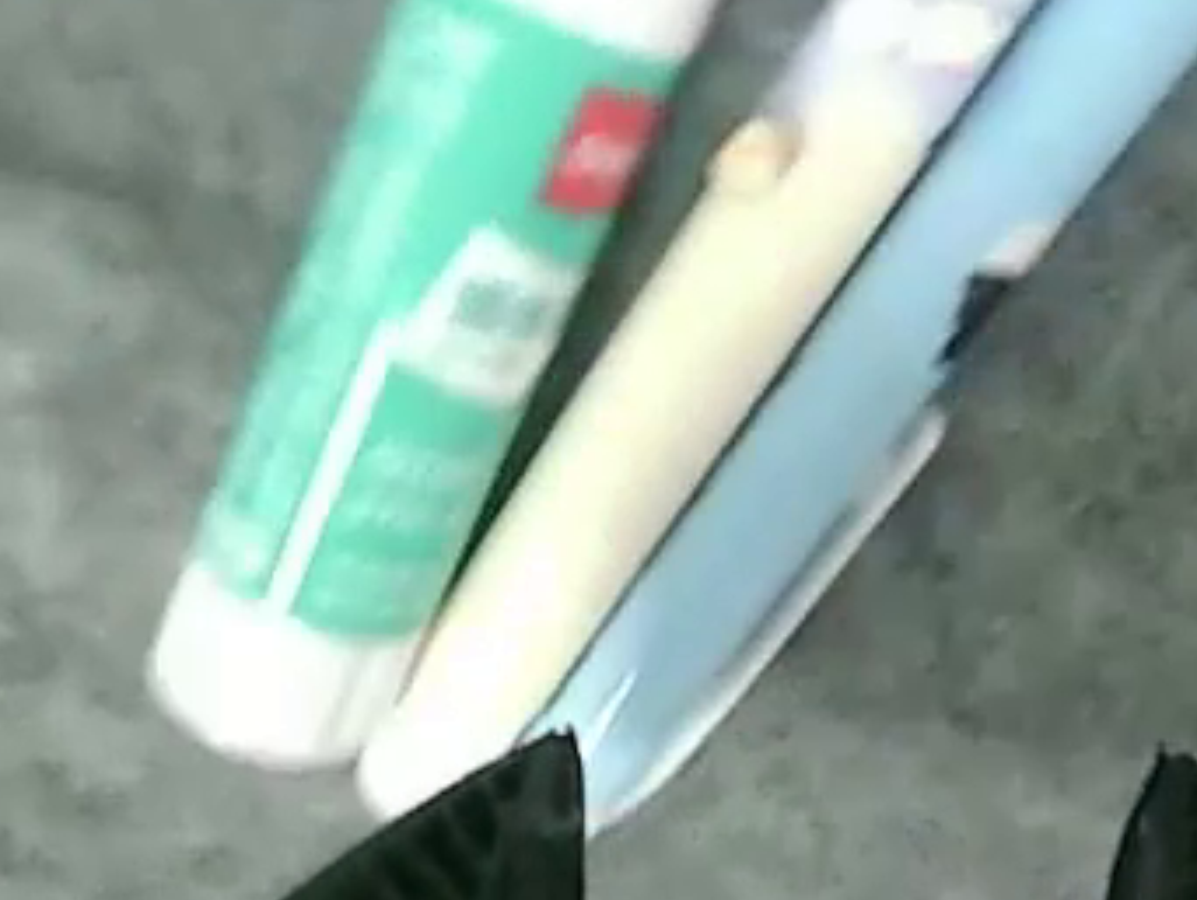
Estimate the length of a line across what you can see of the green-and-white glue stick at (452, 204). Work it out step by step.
Actual size: about 2.0 cm
Edge pixels: (337, 151), (588, 268)
Apparent size = sqrt((588 - 337)^2 + (268 - 151)^2) = 277 px
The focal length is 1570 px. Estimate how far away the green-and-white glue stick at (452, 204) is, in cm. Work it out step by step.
Depth = focal length * actual size / apparent size = 1570 * 2.0 / 277 = 11.3 cm
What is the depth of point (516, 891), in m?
0.115
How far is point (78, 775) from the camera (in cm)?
15.2
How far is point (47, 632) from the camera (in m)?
0.146
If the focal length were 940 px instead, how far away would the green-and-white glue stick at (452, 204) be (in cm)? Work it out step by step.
Depth = focal length * actual size / apparent size = 940 * 2.0 / 277 = 6.8 cm
